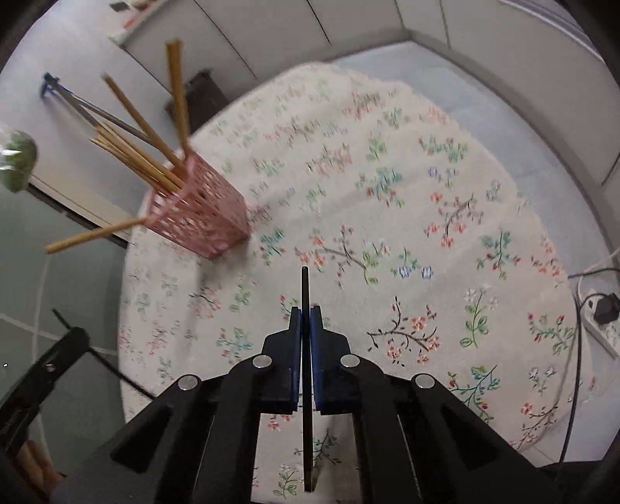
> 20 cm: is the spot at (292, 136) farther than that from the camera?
yes
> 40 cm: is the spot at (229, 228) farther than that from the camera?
no
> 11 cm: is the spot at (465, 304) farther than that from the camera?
yes
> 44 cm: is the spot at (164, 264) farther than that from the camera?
no
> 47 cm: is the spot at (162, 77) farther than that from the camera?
yes
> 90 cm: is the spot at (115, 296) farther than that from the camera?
no
